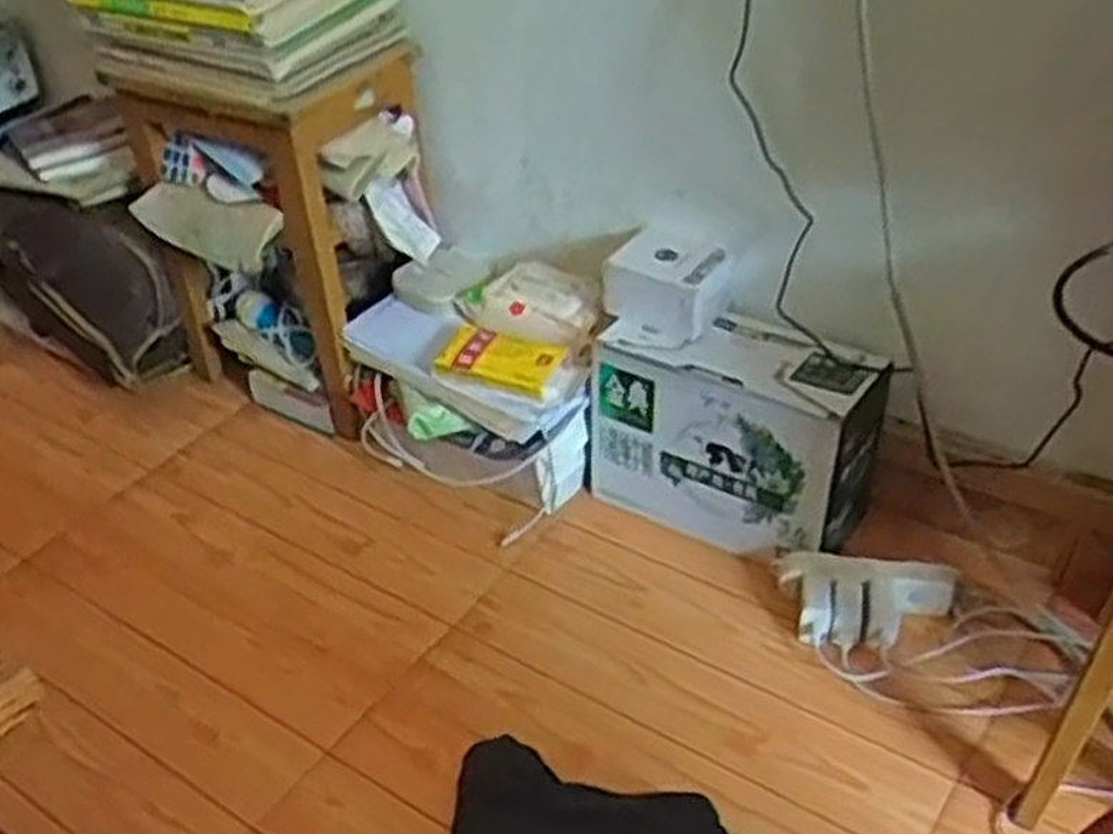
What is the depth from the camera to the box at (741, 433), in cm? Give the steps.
Edge pixels: (589, 435), (881, 433)
Physical size across the view: about 32.2 cm
Apparent size = sqrt((881 - 589)^2 + (435 - 433)^2) = 292 px
Focal length: about 1110 px
Distance from the camera = focal length * physical size / apparent size = 1110 * 32.2 / 292 = 122.4 cm
